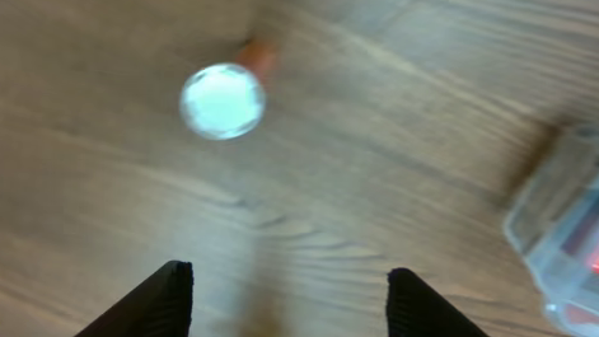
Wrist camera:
### The white cap at <223, 92> less wide than 0.02 m? True or false?
false

### What distance separates the container at <598, 182> from the white cap at <223, 92>?
roughly 0.243 m

### How far is the container at <598, 182> from me, looking through this camera?
roughly 0.259 m

### How far into the scene is the white cap at <223, 92>, counting from the camera?
roughly 0.181 m

